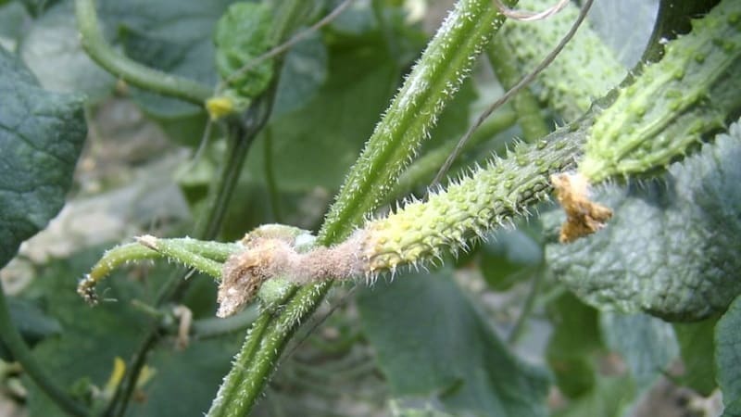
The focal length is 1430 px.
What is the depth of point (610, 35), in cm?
49.6
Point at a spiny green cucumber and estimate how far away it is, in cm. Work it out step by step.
Pixel: (410, 224)
Opposite edges: (221, 296), (574, 160)
Span in the image = √((574 - 221)² + (296 - 160)²) = 378 px
True span ≈ 9.5 cm
Depth = focal length · true span / span in the image = 1430 · 9.5 / 378 = 35.9 cm
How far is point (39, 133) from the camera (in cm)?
42.4
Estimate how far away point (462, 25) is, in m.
0.368
